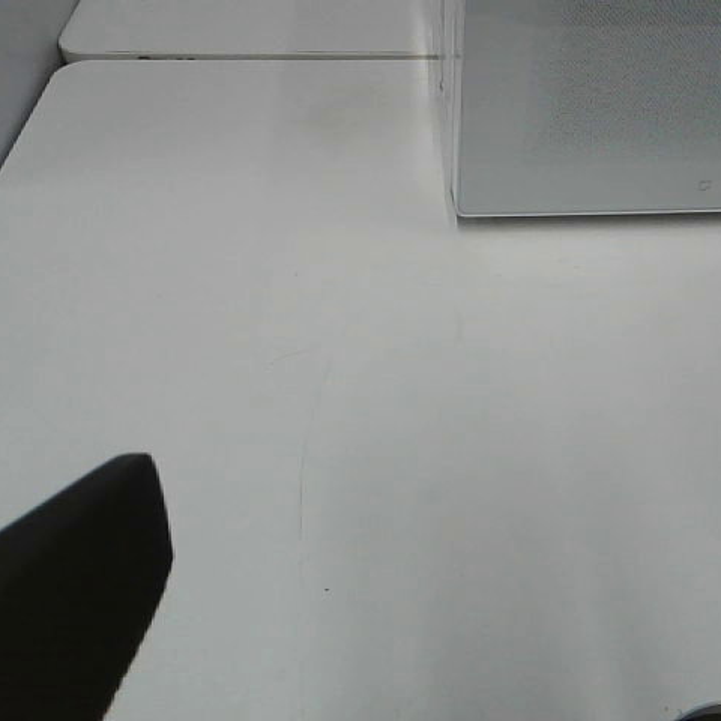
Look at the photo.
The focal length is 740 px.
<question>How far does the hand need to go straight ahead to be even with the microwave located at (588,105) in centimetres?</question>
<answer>39.6 cm</answer>
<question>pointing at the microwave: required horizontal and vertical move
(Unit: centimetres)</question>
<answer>8.6 cm to the right / 3.6 cm up</answer>
